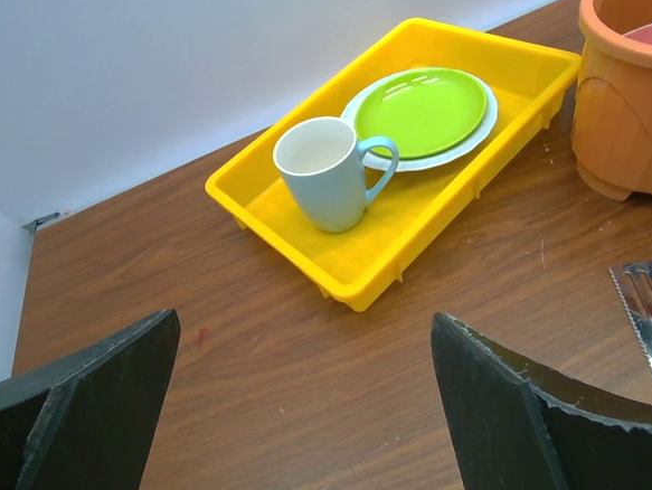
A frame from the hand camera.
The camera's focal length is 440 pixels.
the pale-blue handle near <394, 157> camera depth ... 16.6 in.
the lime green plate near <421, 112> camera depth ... 20.0 in.
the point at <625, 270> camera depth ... 14.7 in.
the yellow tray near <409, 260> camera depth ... 16.6 in.
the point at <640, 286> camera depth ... 14.3 in.
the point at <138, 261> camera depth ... 21.5 in.
